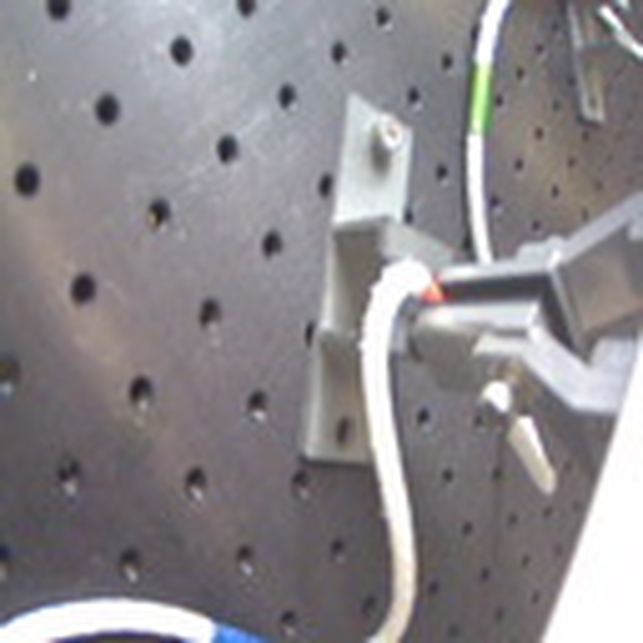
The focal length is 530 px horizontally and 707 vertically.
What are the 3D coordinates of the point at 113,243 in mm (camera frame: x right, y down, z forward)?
(-52, -15, 121)

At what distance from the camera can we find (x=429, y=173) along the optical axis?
0.608 ft

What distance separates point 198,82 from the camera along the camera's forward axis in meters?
0.133

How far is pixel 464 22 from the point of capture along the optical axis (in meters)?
0.197

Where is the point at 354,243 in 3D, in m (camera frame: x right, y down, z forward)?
(0.008, -0.018, 0.151)

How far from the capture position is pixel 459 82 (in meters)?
0.195

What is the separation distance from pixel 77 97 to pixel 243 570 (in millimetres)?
106

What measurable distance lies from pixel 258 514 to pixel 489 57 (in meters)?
0.154

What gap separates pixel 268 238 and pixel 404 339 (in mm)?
46

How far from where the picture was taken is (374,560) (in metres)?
0.174

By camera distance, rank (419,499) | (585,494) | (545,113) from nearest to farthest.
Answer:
1. (419,499)
2. (545,113)
3. (585,494)

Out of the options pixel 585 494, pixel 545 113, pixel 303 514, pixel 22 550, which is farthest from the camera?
pixel 585 494

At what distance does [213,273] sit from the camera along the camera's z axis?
0.137 metres

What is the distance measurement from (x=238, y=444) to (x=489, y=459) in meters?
0.117

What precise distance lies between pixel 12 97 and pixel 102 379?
0.056 m

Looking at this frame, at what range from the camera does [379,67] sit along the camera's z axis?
17.0 cm

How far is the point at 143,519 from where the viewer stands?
12.7 cm

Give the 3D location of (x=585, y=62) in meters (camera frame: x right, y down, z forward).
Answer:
(0.144, -0.109, 0.256)

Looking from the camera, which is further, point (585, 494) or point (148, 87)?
point (585, 494)

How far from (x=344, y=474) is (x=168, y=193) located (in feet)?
0.277

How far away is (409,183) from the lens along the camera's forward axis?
179 millimetres

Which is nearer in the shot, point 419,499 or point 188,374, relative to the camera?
point 188,374
